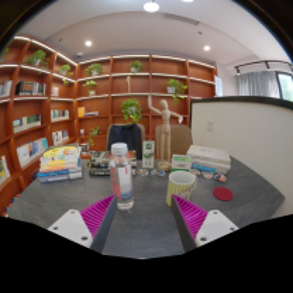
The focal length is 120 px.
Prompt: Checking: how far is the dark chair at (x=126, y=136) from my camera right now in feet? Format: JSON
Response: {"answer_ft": 3.9}

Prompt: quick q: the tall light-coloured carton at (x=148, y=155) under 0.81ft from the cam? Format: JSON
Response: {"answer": false}

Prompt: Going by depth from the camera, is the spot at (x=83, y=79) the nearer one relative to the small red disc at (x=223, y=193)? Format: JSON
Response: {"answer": false}

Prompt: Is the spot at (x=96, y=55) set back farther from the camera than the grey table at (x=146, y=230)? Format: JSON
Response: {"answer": true}

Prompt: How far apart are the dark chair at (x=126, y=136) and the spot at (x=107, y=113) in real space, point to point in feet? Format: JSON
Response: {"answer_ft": 5.7}

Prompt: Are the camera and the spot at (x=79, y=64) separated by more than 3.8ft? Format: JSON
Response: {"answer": true}

